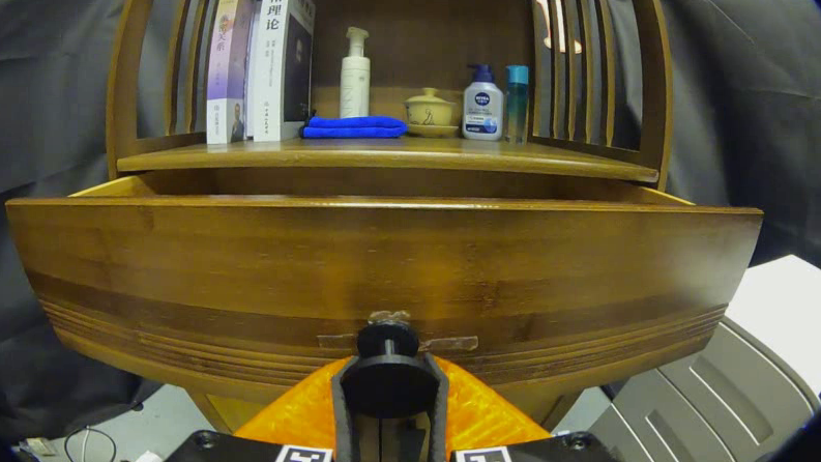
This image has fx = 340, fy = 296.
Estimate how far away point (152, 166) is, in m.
0.252
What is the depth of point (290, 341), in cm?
14.2
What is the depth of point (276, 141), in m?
0.362
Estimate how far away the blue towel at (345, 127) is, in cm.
44.7
